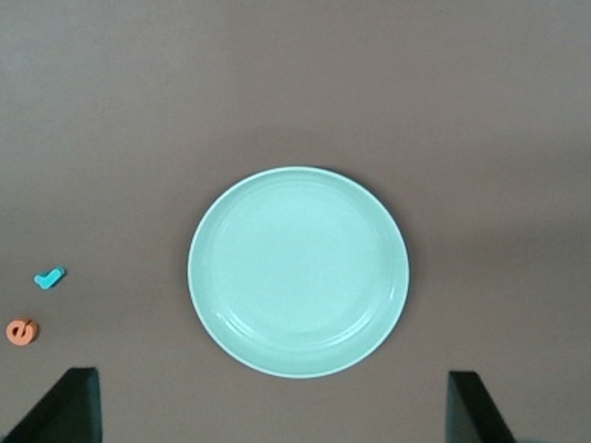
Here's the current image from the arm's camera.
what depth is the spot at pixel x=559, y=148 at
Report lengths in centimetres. around 51.5 centimetres
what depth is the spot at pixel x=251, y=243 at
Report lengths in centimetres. around 55.5 centimetres
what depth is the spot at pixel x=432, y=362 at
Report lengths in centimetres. around 57.6 centimetres
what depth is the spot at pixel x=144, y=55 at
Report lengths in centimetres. around 52.0 centimetres
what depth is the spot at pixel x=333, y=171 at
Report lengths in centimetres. around 53.5 centimetres
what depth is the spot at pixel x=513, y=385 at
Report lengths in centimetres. around 57.5 centimetres
